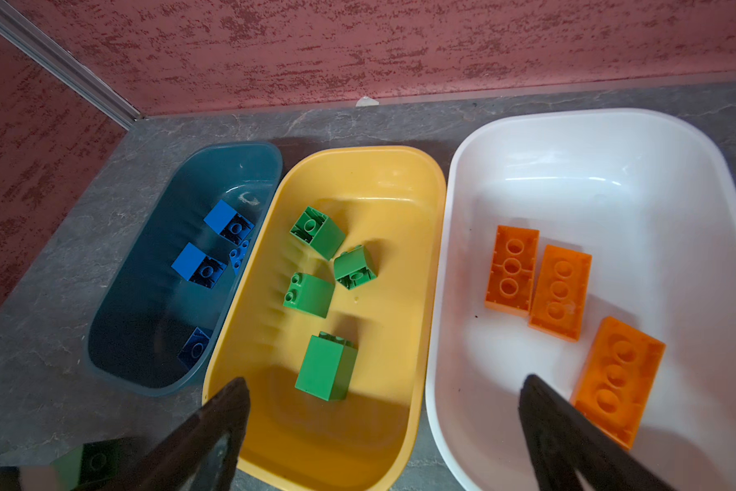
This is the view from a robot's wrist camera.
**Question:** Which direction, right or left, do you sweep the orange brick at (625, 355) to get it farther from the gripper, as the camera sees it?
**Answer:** Right

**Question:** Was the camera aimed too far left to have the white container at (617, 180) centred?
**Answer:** Yes

